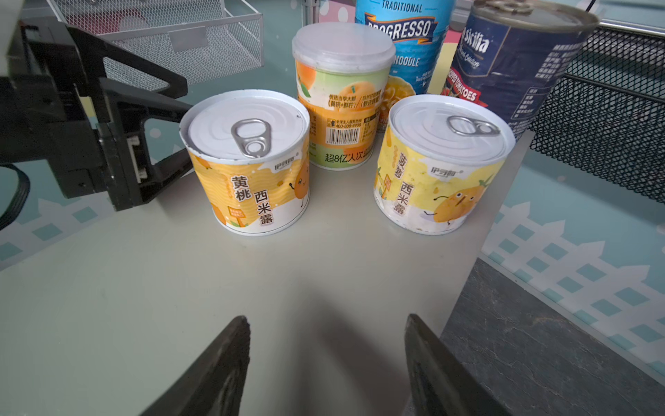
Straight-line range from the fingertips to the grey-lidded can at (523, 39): 19.1 cm.
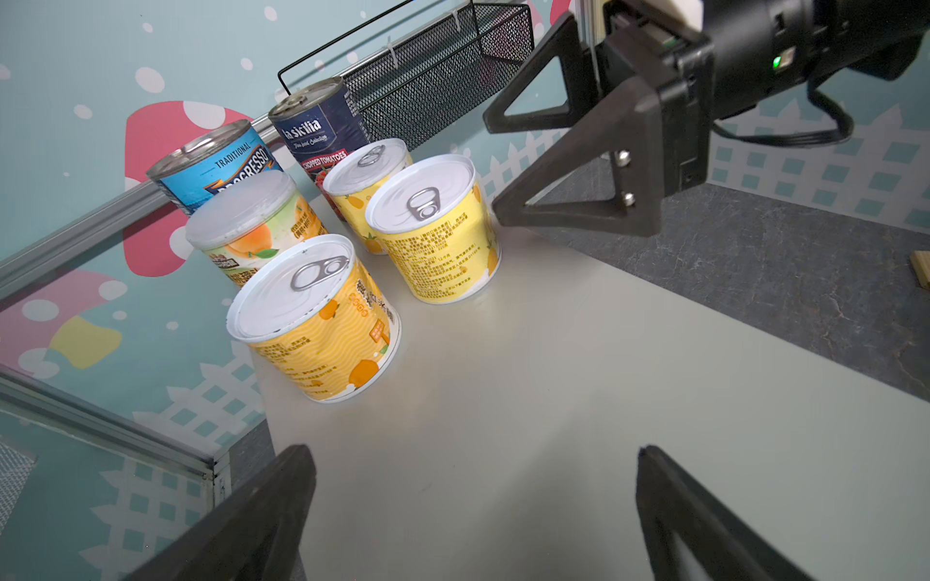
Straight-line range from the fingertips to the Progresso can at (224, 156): 27.8 cm.
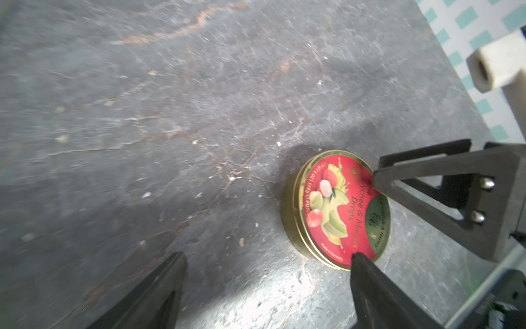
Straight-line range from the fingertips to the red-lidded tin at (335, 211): 8.9 cm.
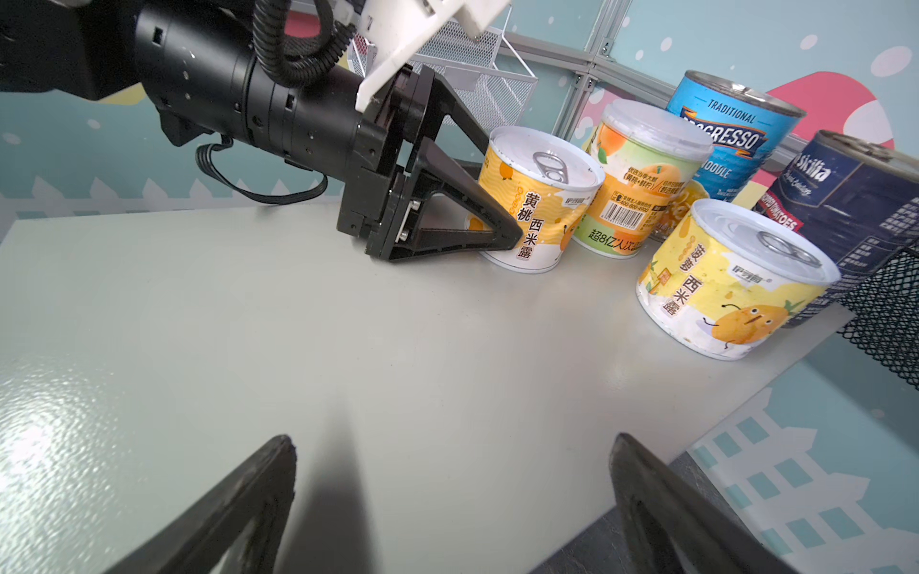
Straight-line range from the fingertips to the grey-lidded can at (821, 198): 26.2 cm.
